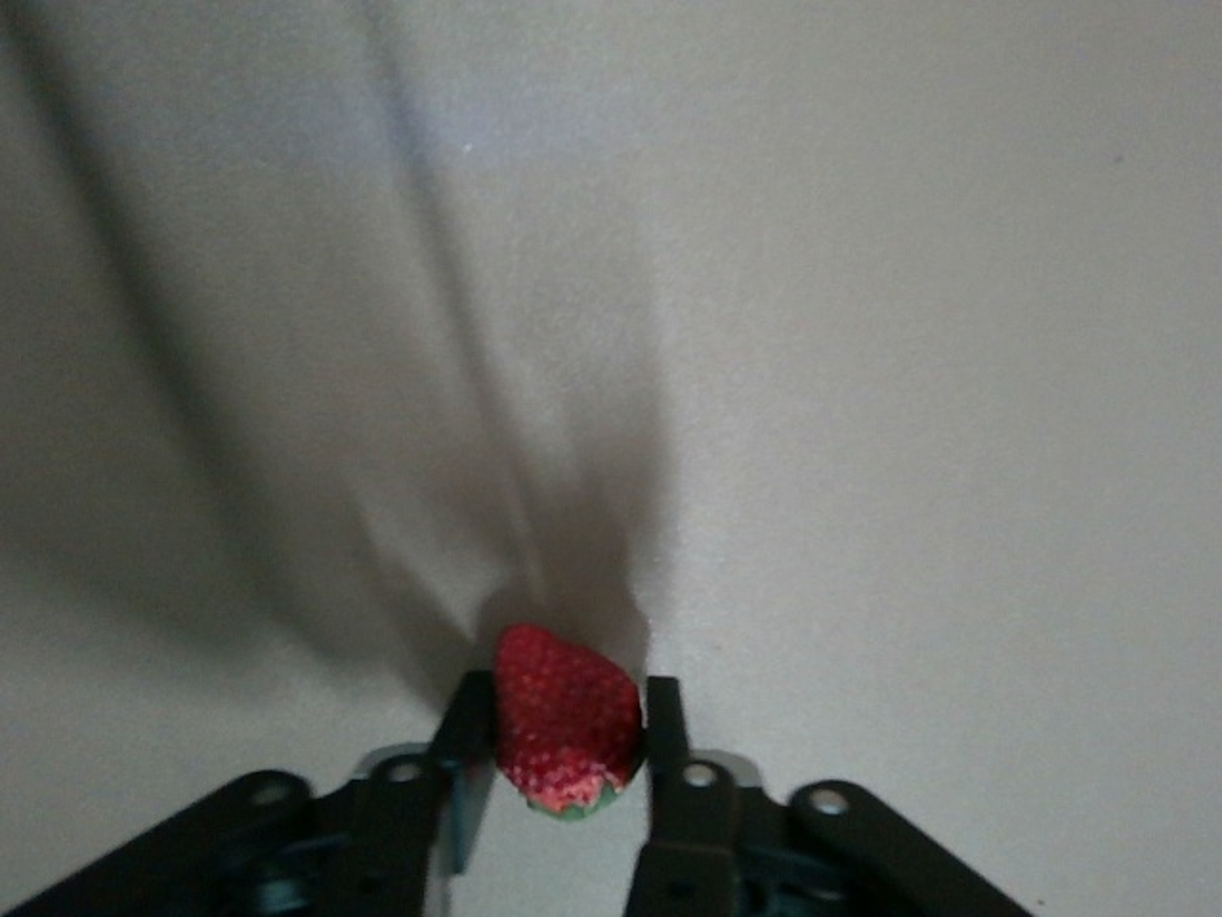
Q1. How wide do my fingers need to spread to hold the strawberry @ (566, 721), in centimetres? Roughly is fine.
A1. That'd be about 3 cm.

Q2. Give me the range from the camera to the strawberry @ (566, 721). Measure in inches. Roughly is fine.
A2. Roughly 6 in from the viewpoint.

